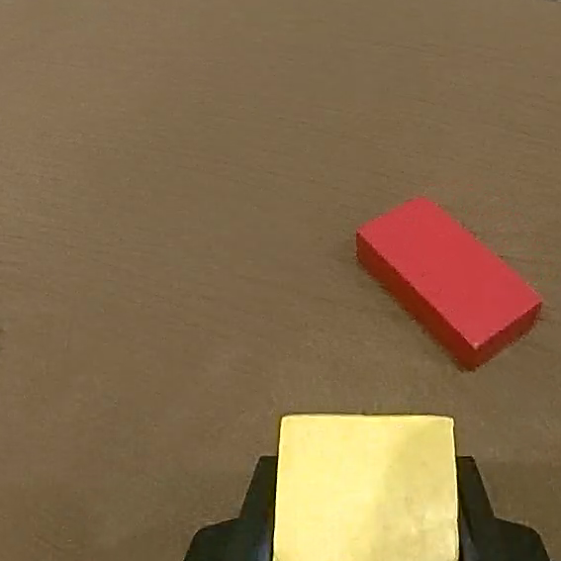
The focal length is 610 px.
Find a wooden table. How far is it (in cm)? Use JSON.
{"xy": [175, 203], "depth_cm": 24.1}
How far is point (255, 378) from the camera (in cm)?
19.2
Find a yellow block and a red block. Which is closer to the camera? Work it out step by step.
Yellow block: pixel (365, 500), depth ≈ 9.6 cm
Red block: pixel (449, 294), depth ≈ 19.2 cm
Comparison: 9.6 < 19.2
Closer: yellow block
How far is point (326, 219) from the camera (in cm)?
23.4
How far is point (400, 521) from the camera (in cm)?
9.4
